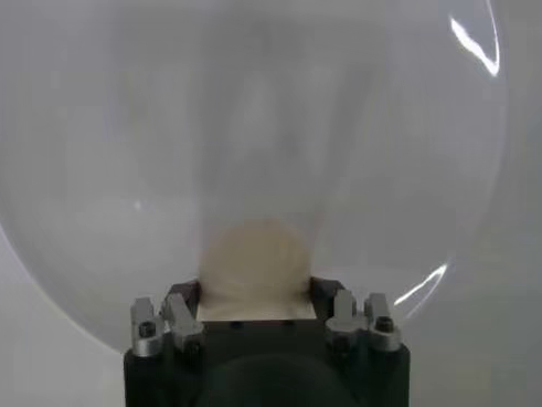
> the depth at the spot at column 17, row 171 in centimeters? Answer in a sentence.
Looking through the camera, the spot at column 17, row 171 is about 19.7 centimeters away.
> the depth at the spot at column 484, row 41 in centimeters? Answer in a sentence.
Looking through the camera, the spot at column 484, row 41 is about 24.8 centimeters away.
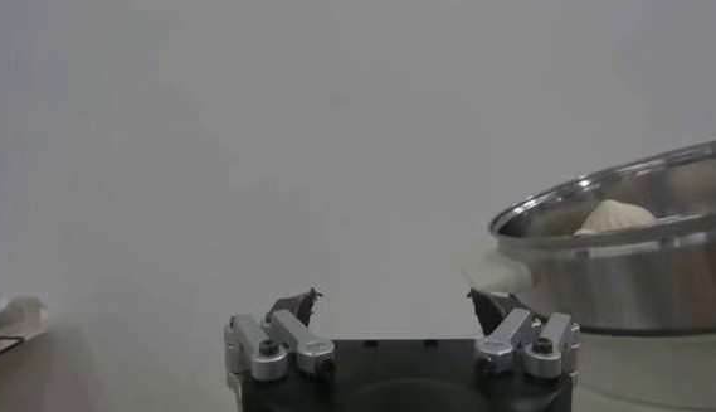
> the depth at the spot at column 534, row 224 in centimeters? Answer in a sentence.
Looking through the camera, the spot at column 534, row 224 is about 45.0 centimeters away.
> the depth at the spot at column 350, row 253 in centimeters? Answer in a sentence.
Looking through the camera, the spot at column 350, row 253 is about 66.8 centimeters away.
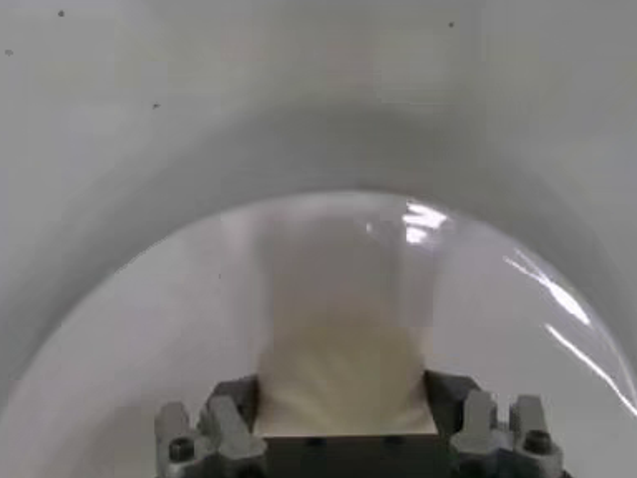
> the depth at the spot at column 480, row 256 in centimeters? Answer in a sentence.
Looking through the camera, the spot at column 480, row 256 is about 26.3 centimeters away.
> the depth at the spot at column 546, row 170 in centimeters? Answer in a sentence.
Looking through the camera, the spot at column 546, row 170 is about 29.0 centimeters away.
